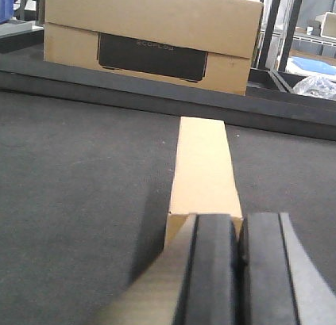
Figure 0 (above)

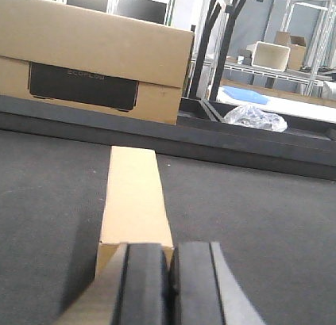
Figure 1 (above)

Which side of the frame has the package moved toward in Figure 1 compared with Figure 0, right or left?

left

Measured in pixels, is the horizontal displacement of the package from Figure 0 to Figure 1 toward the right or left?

left

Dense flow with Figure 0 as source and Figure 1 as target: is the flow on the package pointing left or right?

left

